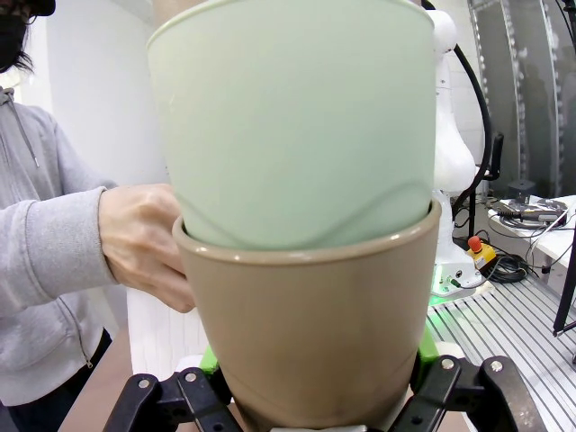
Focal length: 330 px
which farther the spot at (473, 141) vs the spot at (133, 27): the spot at (473, 141)
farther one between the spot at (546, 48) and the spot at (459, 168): the spot at (546, 48)
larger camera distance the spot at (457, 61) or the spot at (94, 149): the spot at (457, 61)
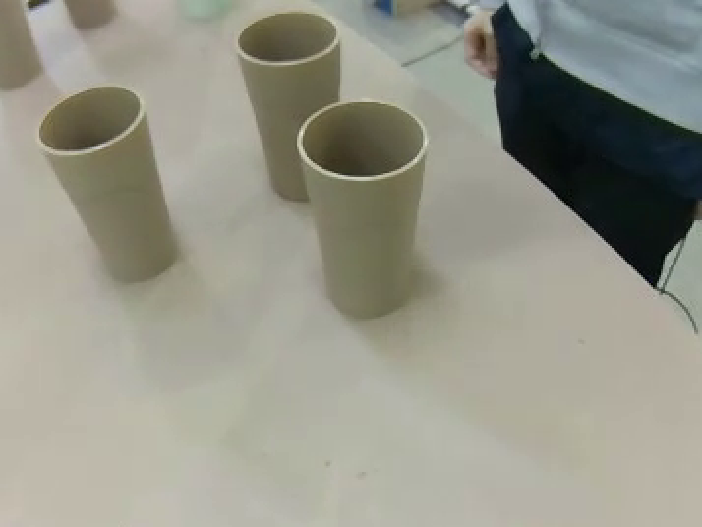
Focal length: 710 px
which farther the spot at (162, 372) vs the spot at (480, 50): the spot at (480, 50)
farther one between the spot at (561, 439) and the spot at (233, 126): the spot at (233, 126)
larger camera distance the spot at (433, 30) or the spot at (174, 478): the spot at (433, 30)
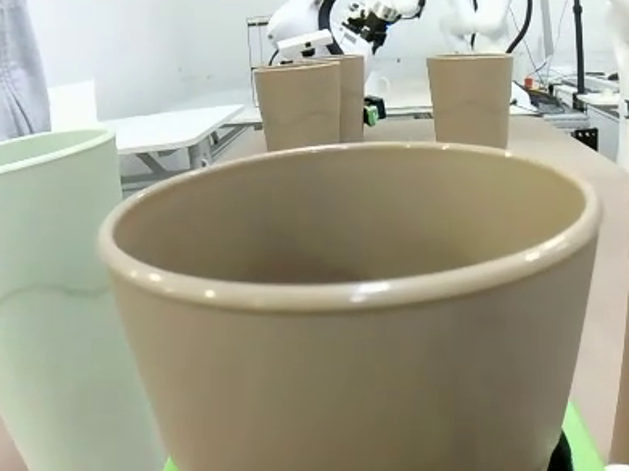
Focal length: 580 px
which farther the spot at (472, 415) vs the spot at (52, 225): the spot at (52, 225)
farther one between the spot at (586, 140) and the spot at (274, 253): the spot at (586, 140)
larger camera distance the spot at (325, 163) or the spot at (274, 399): the spot at (325, 163)
